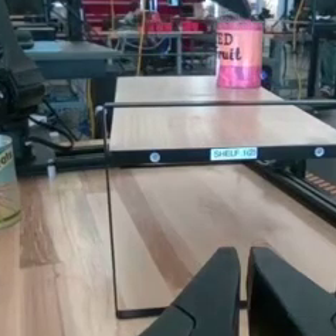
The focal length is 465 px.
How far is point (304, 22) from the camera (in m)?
3.863
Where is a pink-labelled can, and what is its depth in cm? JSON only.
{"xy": [237, 54], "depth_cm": 55.8}
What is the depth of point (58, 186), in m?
0.678
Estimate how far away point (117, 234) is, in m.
0.537
